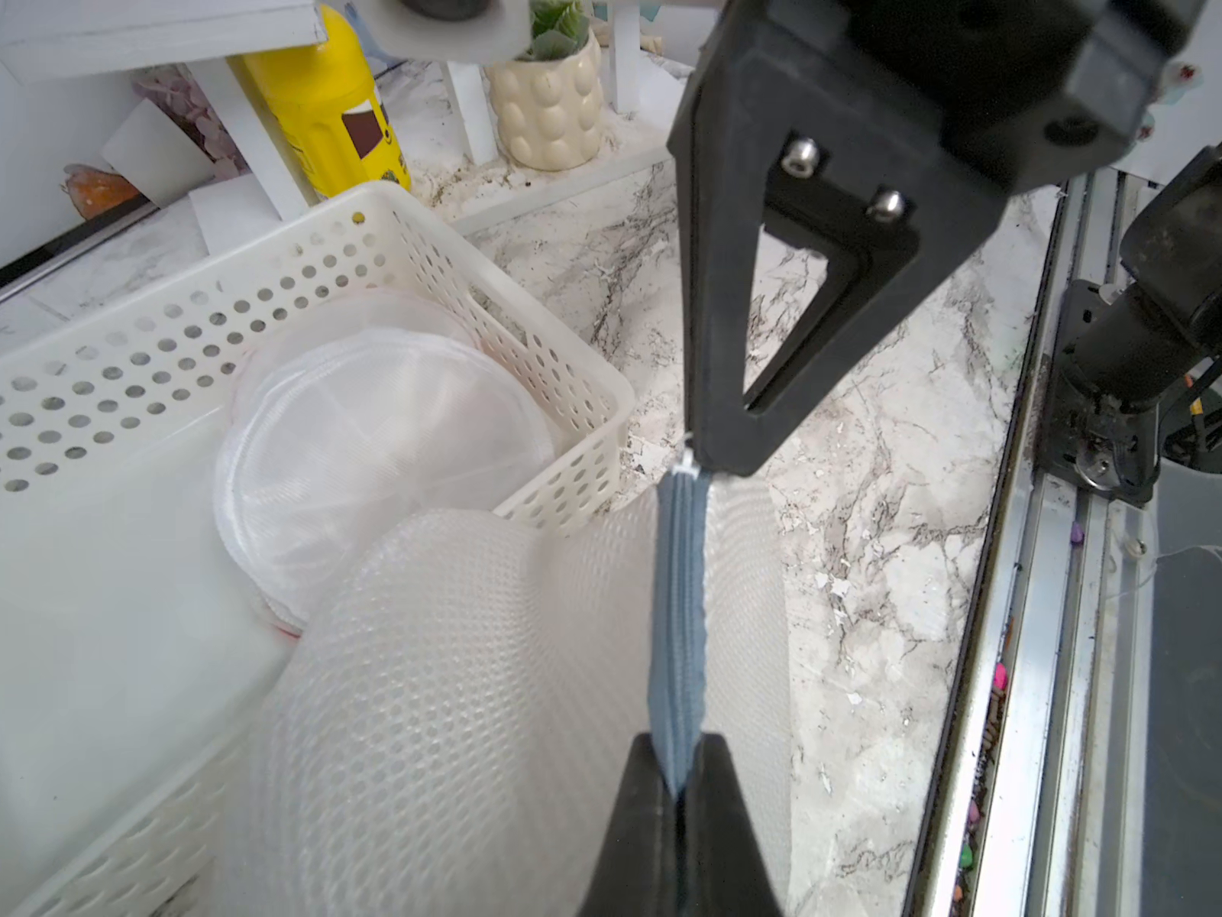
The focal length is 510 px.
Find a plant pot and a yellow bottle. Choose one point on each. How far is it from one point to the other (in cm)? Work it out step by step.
Plant pot: at (544, 93), depth ≈ 41.8 cm
Yellow bottle: at (315, 84), depth ≈ 34.0 cm
Difference across the image ≈ 14.1 cm
Depth difference = 41.8 - 34.0 = 7.8 cm
Distance = sqrt(difference across the image^2 + depth difference^2) = sqrt(14.1^2 + 7.8^2) = 16.1 cm
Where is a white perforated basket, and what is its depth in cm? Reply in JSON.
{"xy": [107, 657], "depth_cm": 26.4}
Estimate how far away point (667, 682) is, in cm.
8.4
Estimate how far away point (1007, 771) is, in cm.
26.8
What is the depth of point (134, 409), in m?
0.308
